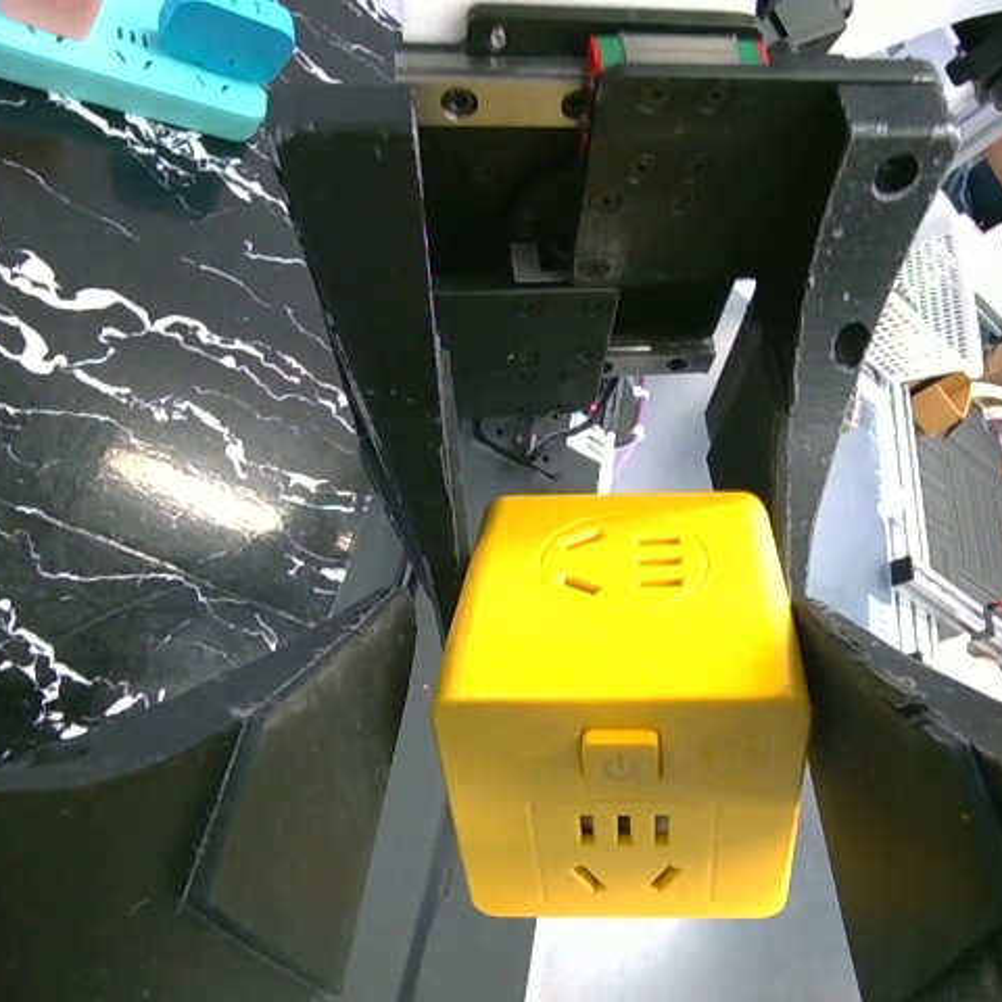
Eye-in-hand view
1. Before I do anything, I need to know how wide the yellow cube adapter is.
Maybe 2.2 inches.
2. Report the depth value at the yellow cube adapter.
Somewhere near 4.8 inches.
